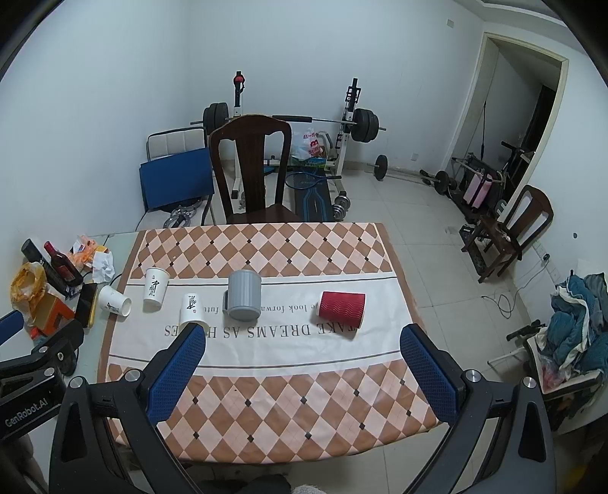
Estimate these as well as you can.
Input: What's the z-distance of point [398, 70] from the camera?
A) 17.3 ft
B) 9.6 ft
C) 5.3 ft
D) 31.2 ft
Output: C)
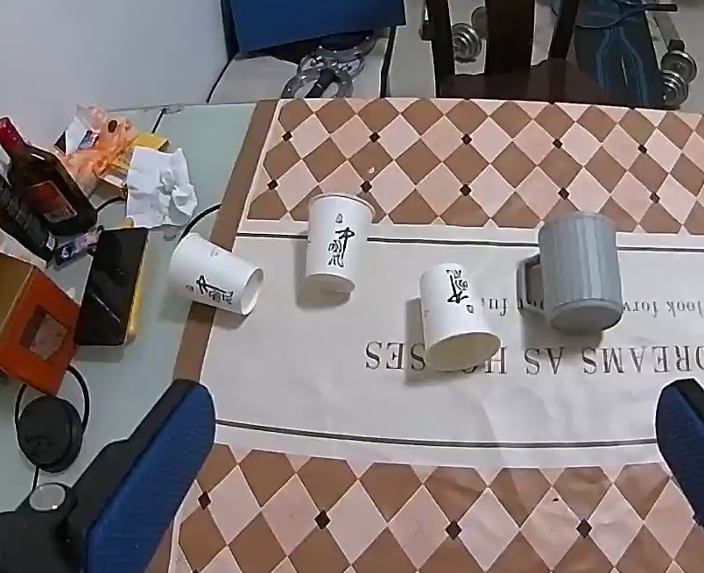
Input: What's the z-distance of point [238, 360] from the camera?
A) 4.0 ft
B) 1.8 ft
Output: B)
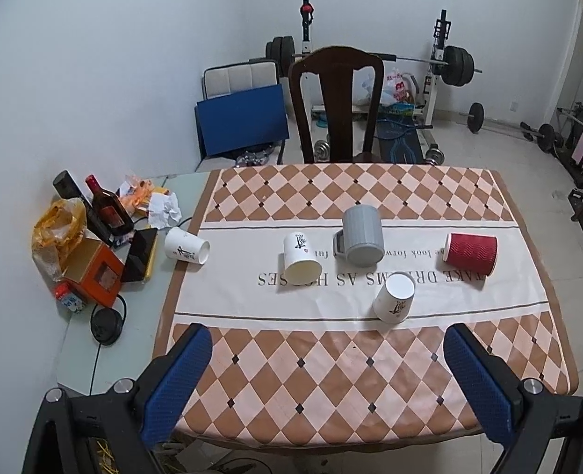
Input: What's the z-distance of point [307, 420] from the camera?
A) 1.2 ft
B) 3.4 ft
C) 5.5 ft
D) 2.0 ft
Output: A)
